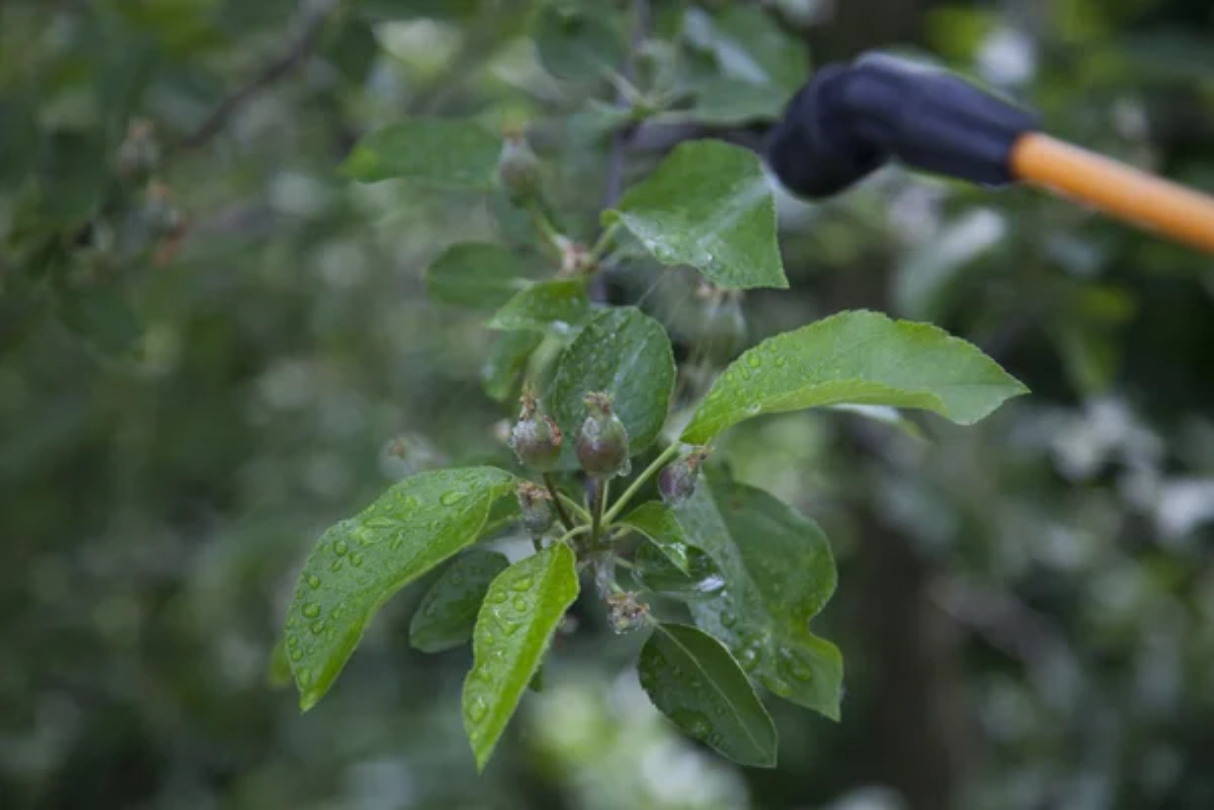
Query: From the image, estimate how long the unripe fruit bud at (601, 440) really is. Measure in millimetres. Just the number.
Result: 16
Query: Is the unripe fruit bud at (601, 440) more than 20 millimeters wide, edge to edge?
Result: no
Query: gripper aperture needed for the leaf stem at (640, 482)? Measure in millimetres. Just the number.
Result: 2
